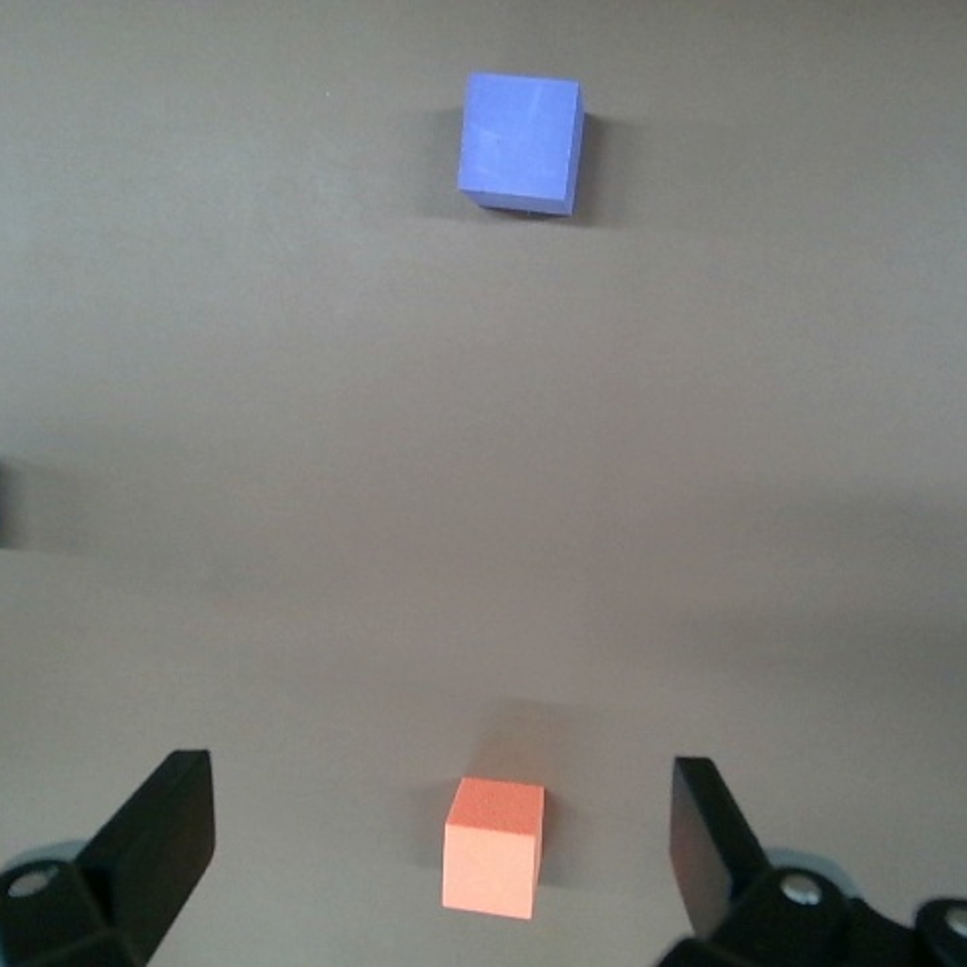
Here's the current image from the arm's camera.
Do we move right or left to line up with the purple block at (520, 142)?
right

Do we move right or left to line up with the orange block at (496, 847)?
right

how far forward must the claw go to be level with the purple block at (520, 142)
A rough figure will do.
28 cm

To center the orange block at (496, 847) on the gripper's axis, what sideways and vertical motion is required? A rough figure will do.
1 cm right, then 21 cm down

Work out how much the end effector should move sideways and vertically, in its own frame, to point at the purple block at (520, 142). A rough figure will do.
2 cm right, then 21 cm up

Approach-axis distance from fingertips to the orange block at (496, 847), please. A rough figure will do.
32 cm

